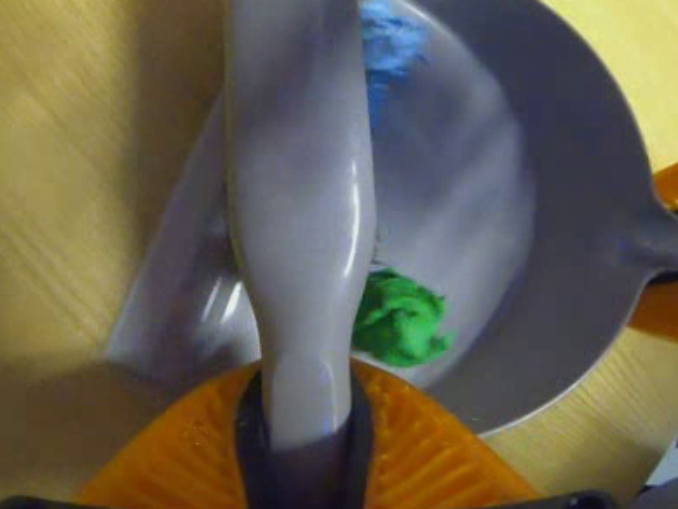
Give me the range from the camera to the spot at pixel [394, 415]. About 12.6 centimeters.
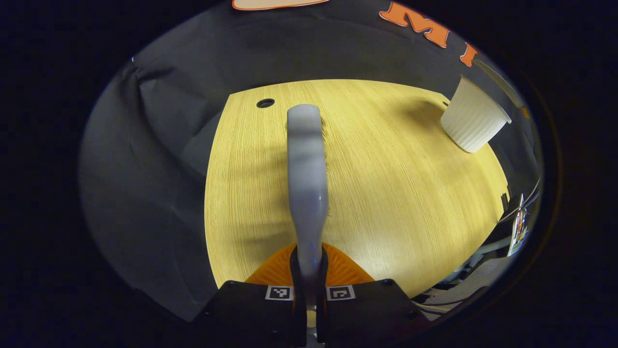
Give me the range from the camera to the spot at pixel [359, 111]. About 24.7 centimeters.
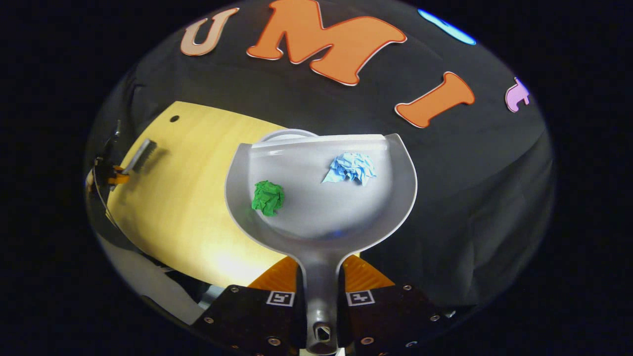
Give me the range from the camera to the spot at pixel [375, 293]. About 6.3 centimeters.
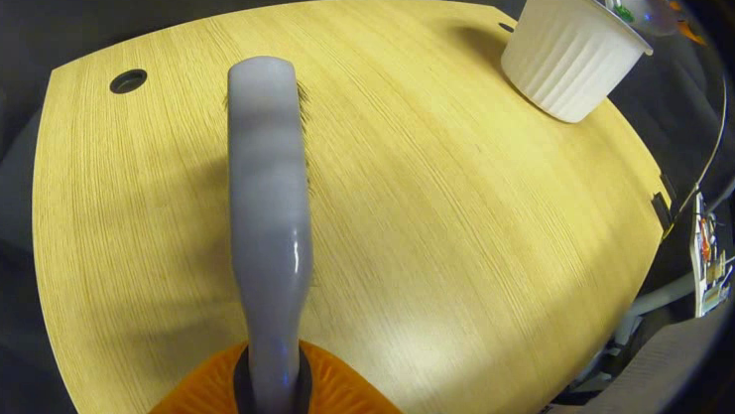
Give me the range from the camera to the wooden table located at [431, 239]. About 22.1 centimeters.
